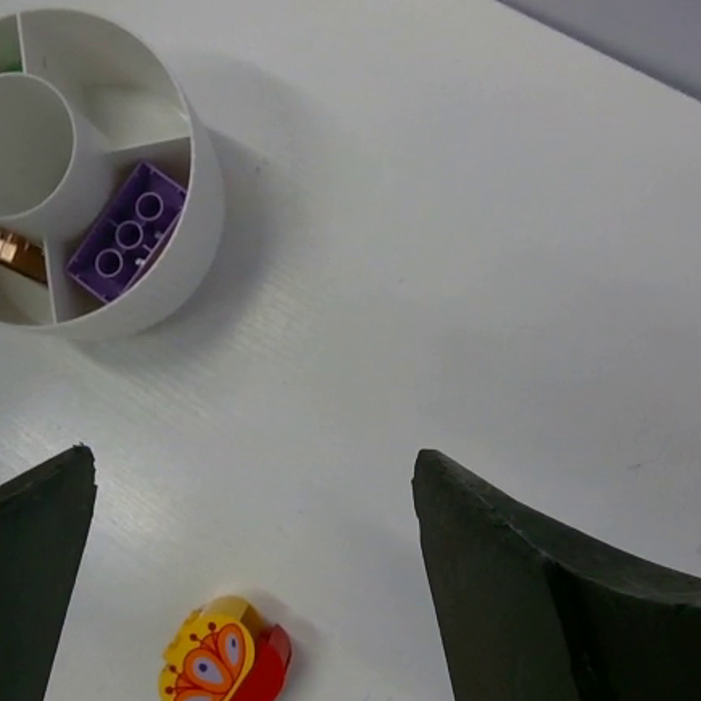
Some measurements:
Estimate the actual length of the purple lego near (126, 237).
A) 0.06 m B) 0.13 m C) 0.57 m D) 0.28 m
A
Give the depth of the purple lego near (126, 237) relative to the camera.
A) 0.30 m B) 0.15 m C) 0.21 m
A
